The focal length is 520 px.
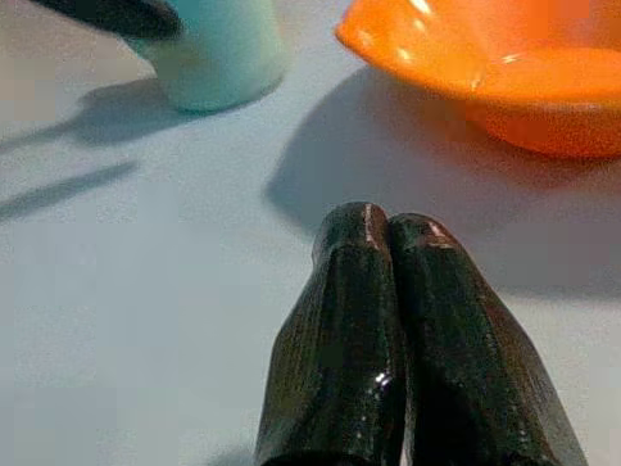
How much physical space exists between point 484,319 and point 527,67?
8.70 inches

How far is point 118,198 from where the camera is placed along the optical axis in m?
0.26

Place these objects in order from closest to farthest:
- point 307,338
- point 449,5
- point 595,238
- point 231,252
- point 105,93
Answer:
point 307,338 < point 595,238 < point 231,252 < point 449,5 < point 105,93

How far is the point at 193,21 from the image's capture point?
254 millimetres

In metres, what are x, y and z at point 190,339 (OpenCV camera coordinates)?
(-0.040, 0.035, 0.178)

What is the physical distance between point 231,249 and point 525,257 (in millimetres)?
108

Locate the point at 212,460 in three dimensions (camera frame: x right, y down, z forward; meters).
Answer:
(-0.026, 0.060, 0.145)

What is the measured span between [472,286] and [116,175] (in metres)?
0.24

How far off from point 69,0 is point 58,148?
131mm

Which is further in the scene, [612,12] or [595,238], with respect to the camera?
[612,12]

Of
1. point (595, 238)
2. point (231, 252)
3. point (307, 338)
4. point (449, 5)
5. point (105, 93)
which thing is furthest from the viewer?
point (105, 93)

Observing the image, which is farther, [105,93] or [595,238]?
[105,93]

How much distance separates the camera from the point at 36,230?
0.25 m

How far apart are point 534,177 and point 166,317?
145 millimetres

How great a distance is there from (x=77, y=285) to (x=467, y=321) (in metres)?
0.19

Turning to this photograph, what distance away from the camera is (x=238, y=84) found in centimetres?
28.4

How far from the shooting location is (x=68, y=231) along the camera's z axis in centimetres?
24.4

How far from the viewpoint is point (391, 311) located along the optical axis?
6.7 cm

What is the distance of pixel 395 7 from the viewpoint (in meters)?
0.23

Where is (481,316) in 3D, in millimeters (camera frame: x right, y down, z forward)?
(22, 11, 66)

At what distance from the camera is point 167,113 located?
0.31 metres

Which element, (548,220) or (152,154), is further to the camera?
(152,154)

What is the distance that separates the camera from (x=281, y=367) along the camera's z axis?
0.216 ft
